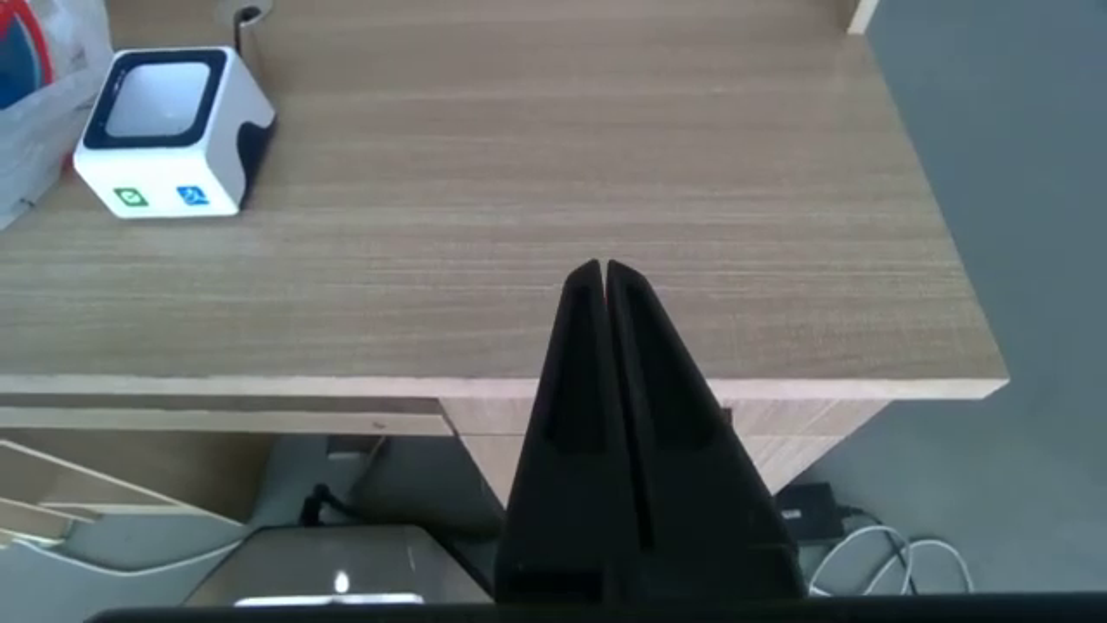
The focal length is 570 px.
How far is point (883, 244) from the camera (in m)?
0.39
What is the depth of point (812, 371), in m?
0.35
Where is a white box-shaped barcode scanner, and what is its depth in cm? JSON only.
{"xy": [182, 122], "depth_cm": 39.4}
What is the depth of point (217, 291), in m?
0.39
